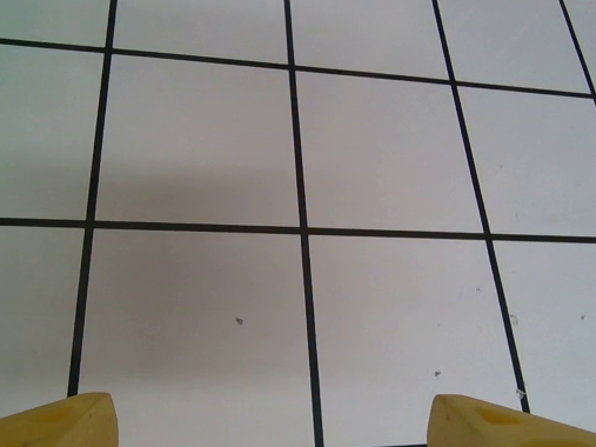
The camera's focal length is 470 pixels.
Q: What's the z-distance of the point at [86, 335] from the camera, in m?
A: It's 0.18 metres away.
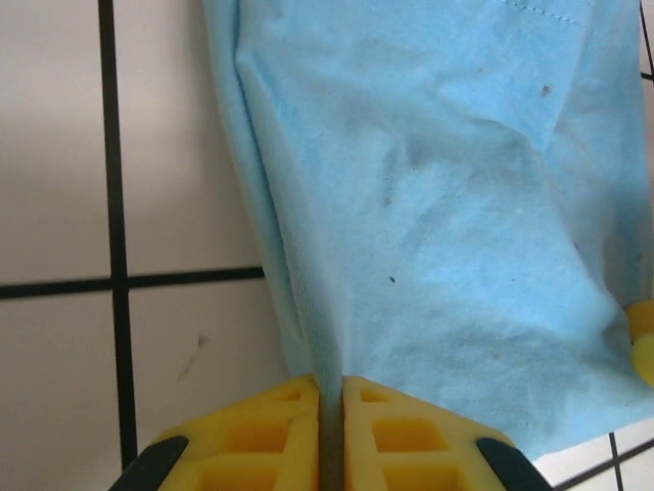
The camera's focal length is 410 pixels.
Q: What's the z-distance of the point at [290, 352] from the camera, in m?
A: It's 0.11 metres away.
